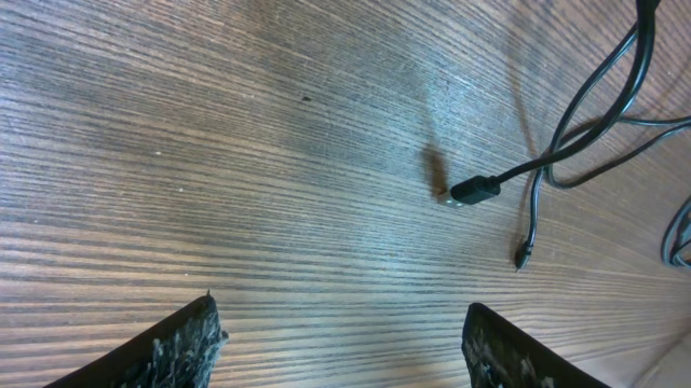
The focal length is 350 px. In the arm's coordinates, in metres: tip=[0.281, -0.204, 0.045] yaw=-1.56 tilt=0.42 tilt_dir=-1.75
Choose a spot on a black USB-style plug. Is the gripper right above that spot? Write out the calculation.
Black USB-style plug: pixel (478, 189)
Going straight down, the gripper lands at: (285, 209)
Offset right in the picture ~ 0.088 m
Offset up in the picture ~ -0.003 m
Picture right, in the arm's axes = (cos(yaw), sin(yaw)) = (cos(-1.56), sin(-1.56)) = (0.011, -1.000)
Picture up, in the arm's axes = (-sin(yaw), cos(yaw)) = (1.000, 0.011)
Move = offset right * picture right + offset up * picture up = 0.088 * (0.011, -1.000) + (-0.003) * (1.000, 0.011) = (-0.002, -0.088) m
Target = tip + move = (0.281, -0.204) + (-0.002, -0.088) = (0.279, -0.292) m
Length of the move = sqrt((-0.002)**2 + (-0.088)**2) = 0.088 m
Lined up (within 0.02 m)? 0.088 >= 0.02, so no
